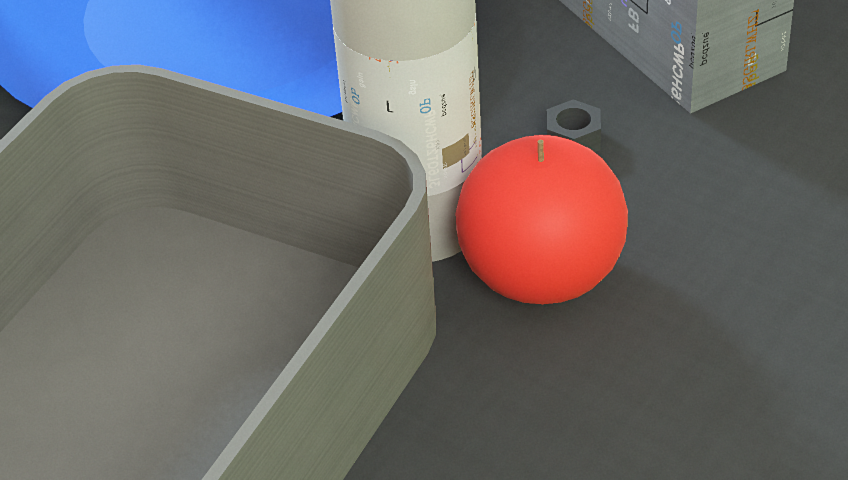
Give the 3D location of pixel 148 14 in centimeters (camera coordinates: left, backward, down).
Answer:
(14.7, -93.2, -12.0)

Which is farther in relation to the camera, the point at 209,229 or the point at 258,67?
the point at 258,67

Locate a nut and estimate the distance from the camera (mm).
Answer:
(576,123), 848 mm

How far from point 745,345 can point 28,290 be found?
31.5cm

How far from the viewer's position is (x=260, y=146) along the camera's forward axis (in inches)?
29.99

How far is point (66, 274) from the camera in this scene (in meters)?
0.792

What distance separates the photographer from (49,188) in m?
0.770

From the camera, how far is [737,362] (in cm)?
73.5

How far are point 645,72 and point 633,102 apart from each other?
0.022 metres

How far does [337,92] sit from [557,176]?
0.170 metres

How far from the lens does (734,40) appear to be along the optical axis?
838 millimetres

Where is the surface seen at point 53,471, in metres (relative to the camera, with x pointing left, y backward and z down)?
(0.150, -0.709, 0.094)

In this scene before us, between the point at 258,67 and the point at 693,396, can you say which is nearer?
the point at 693,396

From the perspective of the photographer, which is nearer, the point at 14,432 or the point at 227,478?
the point at 227,478

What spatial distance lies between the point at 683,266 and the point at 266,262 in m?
0.187

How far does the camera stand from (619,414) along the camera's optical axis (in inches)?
28.27

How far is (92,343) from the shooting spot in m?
0.760

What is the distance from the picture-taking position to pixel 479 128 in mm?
766
